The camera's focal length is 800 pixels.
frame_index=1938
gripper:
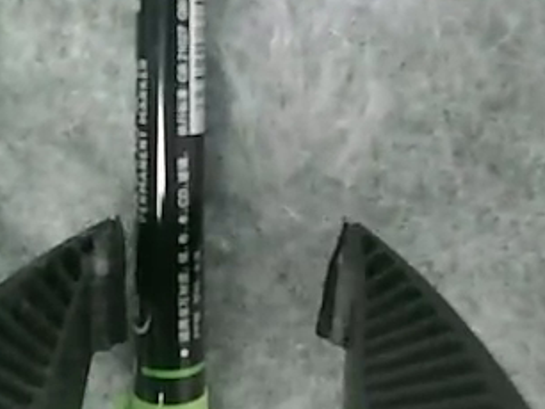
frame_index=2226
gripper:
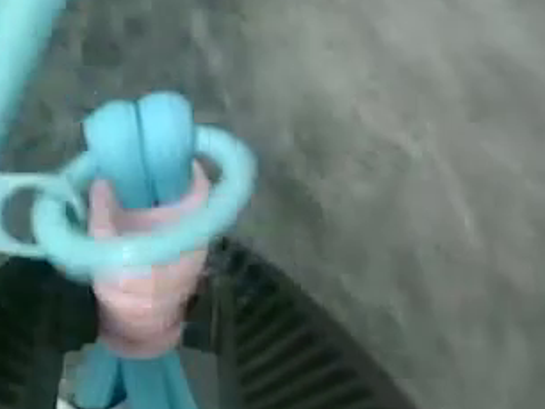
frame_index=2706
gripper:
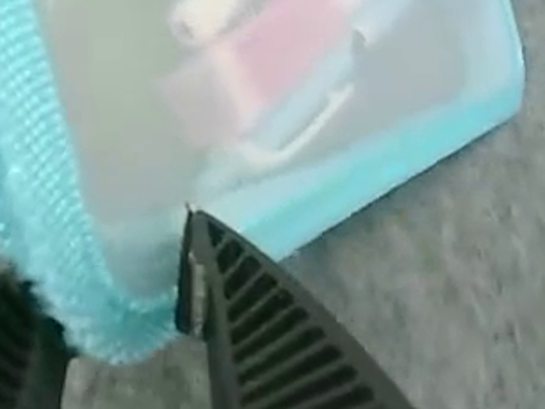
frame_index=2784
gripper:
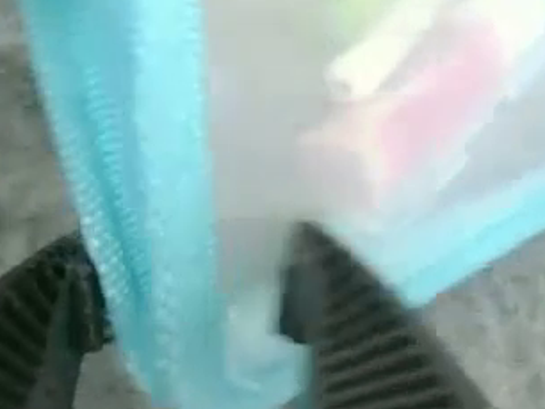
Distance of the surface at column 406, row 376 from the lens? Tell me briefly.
The surface at column 406, row 376 sits about 10.0 centimetres away.
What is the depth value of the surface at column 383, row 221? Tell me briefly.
I'd estimate 18.9 centimetres.
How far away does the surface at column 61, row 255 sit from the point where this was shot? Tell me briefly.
Its depth is about 12.1 centimetres.
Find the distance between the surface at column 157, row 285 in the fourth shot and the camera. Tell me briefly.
12.1 centimetres from the camera.
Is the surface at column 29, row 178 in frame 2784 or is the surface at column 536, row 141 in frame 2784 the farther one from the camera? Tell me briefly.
The surface at column 536, row 141 in frame 2784 is the more distant one.
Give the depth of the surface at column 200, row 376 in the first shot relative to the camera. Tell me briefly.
About 13.1 centimetres from the camera.
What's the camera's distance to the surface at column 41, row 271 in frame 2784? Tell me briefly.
Its depth is about 11.6 centimetres.
